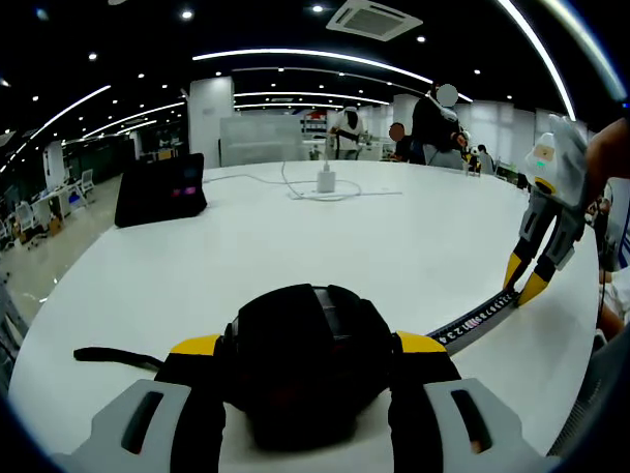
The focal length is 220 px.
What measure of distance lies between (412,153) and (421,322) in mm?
1515

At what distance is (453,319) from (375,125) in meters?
6.242

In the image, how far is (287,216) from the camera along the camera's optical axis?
0.397 m

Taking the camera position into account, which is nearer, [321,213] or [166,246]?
[166,246]

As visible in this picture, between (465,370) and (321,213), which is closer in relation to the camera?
(465,370)

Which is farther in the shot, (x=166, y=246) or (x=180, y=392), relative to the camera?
(x=166, y=246)

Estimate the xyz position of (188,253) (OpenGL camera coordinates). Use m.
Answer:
(-0.180, -0.024, -0.276)

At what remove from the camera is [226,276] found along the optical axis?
23.5 centimetres

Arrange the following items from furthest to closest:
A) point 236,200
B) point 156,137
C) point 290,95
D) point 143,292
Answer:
point 290,95, point 156,137, point 236,200, point 143,292

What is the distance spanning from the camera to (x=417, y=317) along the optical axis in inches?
7.31

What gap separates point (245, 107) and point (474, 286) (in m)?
6.148

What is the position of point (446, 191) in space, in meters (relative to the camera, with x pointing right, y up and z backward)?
(0.442, 0.150, -0.633)

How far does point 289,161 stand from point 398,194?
613 mm

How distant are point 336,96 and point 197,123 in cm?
360.4

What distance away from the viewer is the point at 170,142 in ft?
13.073

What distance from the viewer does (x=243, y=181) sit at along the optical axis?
0.663 metres

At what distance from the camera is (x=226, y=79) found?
350.1 cm

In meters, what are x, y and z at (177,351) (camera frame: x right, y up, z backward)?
(-0.061, -0.051, -0.073)

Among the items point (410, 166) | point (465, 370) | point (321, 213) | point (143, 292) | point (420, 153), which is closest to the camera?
point (465, 370)

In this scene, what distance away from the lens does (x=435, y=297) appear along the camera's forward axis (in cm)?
20.8

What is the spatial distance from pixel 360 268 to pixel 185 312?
0.200m

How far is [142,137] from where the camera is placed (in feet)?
12.210

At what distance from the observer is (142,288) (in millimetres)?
199
